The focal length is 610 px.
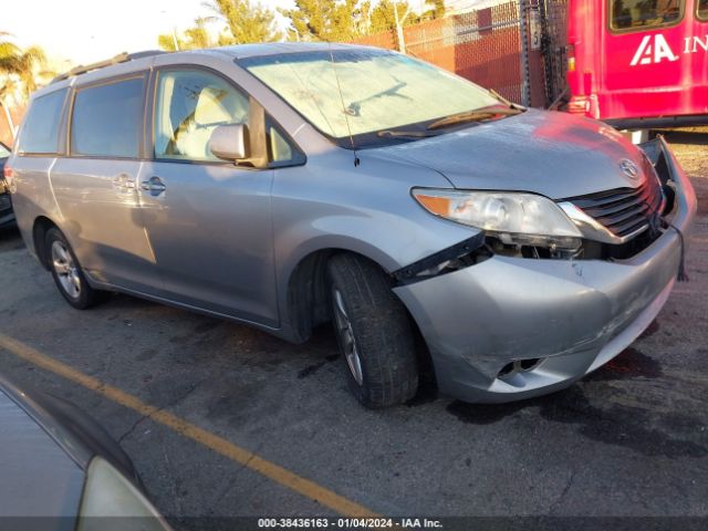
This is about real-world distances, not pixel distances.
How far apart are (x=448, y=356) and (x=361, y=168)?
2.93 ft

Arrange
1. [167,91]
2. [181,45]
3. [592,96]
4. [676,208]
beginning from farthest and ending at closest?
1. [181,45]
2. [592,96]
3. [167,91]
4. [676,208]

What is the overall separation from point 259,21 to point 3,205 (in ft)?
89.5

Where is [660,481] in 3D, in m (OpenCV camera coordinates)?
(1.14, 0.81, 2.27)

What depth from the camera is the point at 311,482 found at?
2.56m

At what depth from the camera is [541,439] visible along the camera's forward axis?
2604mm

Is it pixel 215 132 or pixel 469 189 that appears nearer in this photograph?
pixel 469 189

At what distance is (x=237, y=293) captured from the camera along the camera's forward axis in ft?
11.1

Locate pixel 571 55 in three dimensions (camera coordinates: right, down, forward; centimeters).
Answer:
(284, -274, 797)

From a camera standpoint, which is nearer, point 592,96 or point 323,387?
point 323,387

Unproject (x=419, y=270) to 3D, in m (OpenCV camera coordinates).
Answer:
(0.26, 0.02, 2.45)

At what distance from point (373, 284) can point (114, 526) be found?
1.49m

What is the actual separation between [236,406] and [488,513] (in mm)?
1502

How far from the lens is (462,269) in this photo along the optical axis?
2.36 meters

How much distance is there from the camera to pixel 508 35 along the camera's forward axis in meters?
13.1

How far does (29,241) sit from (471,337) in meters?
4.42

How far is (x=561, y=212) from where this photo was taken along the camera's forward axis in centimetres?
241

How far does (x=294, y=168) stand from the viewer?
9.52ft

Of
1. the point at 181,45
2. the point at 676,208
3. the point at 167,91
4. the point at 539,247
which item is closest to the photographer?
the point at 539,247

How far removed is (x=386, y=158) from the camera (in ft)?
8.75

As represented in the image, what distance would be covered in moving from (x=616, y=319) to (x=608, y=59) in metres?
6.41

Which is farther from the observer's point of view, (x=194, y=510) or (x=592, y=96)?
(x=592, y=96)

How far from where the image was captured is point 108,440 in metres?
2.09
